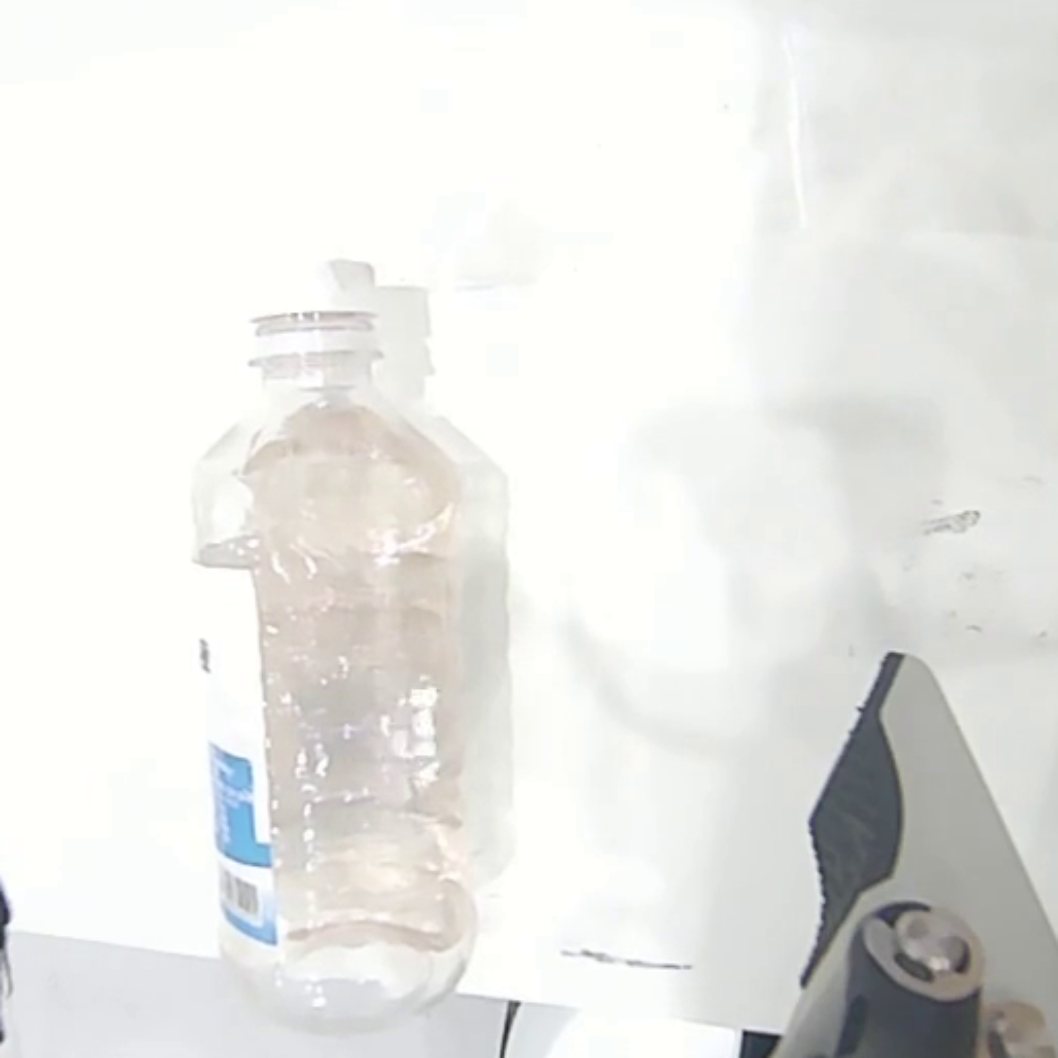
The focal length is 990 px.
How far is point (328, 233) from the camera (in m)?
0.253
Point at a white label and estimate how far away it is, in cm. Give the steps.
Pixel: (231, 641)
Endpoints: (226, 569), (248, 956)
Apparent size = √((248 - 226)² + (956 - 569)²) = 388 px
True size ≈ 9.4 cm
Depth = focal length · true size / apparent size = 990 · 9.4 / 388 = 24.0 cm
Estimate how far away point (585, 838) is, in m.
0.277
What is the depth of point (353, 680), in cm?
23.7
